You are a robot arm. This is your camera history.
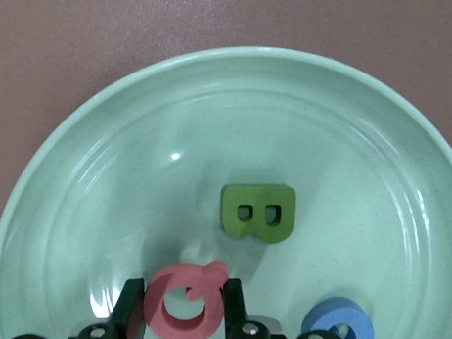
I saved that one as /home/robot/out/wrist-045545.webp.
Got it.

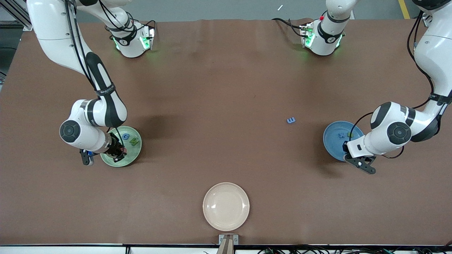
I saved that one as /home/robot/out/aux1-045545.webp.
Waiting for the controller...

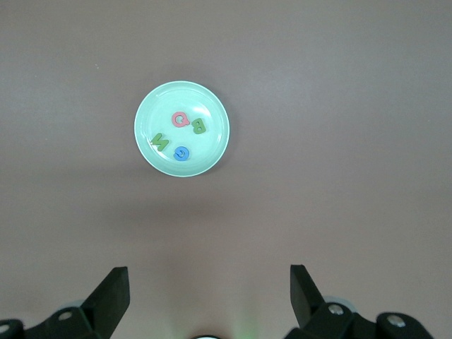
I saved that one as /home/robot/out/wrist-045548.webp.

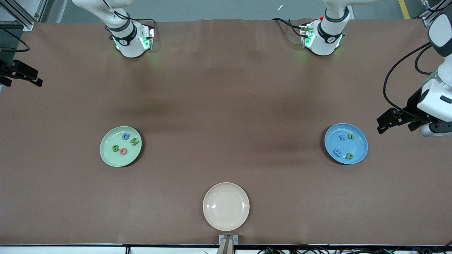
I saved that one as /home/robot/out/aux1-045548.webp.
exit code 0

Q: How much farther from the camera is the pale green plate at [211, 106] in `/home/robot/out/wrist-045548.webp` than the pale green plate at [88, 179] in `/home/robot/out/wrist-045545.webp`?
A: 0.423 m
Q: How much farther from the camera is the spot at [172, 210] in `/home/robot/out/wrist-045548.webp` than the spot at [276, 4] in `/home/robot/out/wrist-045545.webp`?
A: 0.469 m
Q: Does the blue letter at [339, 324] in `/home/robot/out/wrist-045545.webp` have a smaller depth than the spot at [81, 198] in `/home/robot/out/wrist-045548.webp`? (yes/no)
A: Yes
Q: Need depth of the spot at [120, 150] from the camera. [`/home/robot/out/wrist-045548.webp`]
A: 0.603 m
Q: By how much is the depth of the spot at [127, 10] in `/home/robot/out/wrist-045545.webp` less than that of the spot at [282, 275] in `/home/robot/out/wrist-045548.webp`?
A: 0.500 m
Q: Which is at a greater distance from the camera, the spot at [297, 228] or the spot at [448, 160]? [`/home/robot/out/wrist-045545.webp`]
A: The spot at [297, 228]
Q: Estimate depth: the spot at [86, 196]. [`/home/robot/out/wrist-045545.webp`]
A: 0.156 m
